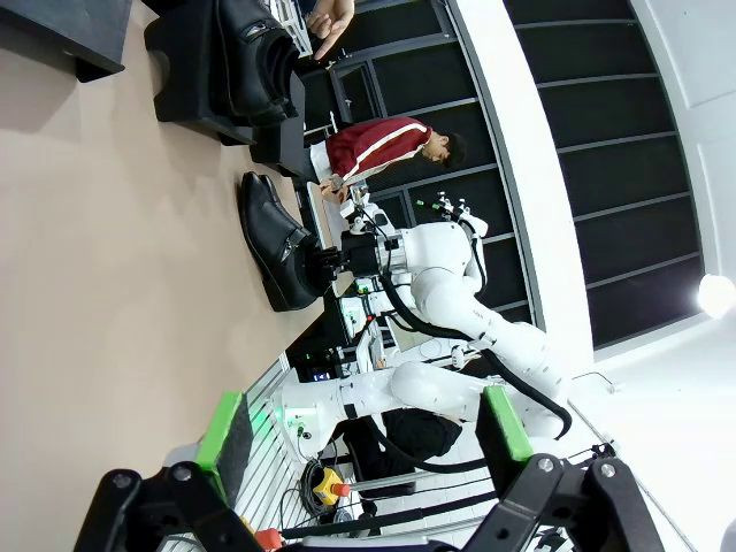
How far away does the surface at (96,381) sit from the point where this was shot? 28.6 cm or so.
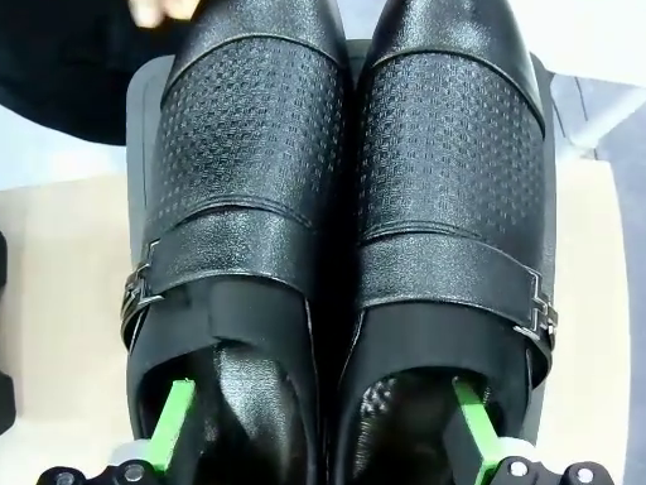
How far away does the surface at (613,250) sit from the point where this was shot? 29.2 cm or so.
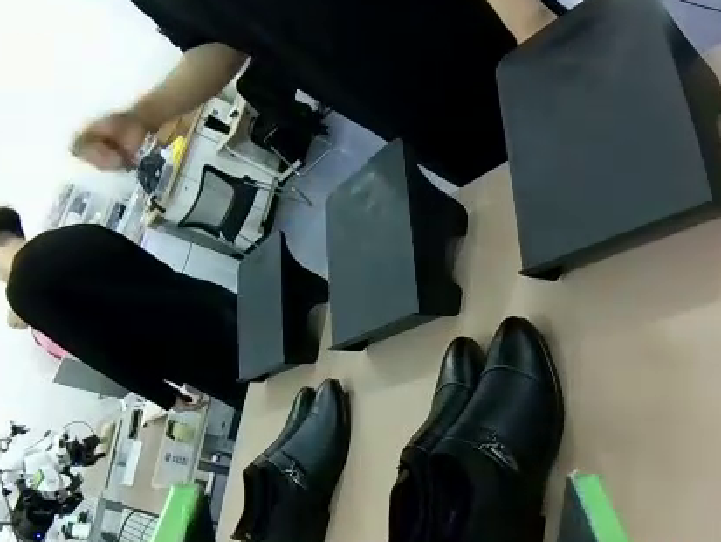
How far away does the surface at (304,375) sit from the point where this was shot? 110.5 cm or so.
